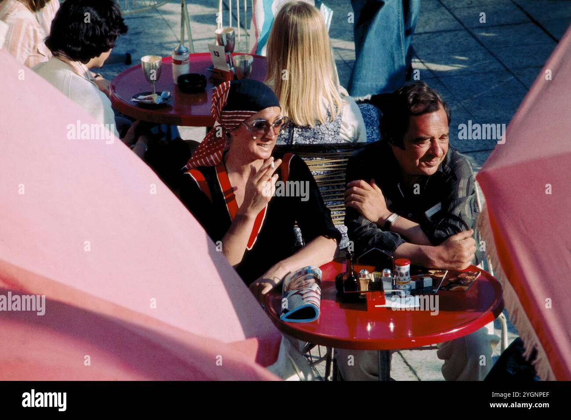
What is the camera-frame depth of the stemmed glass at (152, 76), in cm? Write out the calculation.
Opposite edges: (152, 55), (152, 94)
Physical size across the line of sight ≈ 27.3 cm
Size in pixels = 94 − 55 = 39 px
Focal length ≈ 700 px
Distance = focal length × physical size / size in pixels = 700 × 27.3 / 39 = 490.0 cm
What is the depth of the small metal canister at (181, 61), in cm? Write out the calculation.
Opposite edges: (177, 45), (177, 83)
Physical size across the line of sight ≈ 26.9 cm
Size in pixels = 83 − 45 = 38 px
Distance = focal length × physical size / size in pixels = 700 × 26.9 / 38 = 495.5 cm
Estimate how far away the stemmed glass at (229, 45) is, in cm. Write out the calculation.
Opposite edges: (228, 27), (230, 69)
Physical size across the line of sight ≈ 31.5 cm
Size in pixels = √((230 − 228)² + (69 − 27)²) = 42 px
Distance = focal length × physical size / size in pixels = 700 × 31.5 / 42 = 525.0 cm
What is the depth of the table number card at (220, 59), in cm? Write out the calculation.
Opposite edges: (215, 44), (222, 70)
Physical size across the line of sight ≈ 19.1 cm
Size in pixels = √((222 − 215)² + (70 − 44)²) = 27 px
Distance = focal length × physical size / size in pixels = 700 × 19.1 / 27 = 495.2 cm
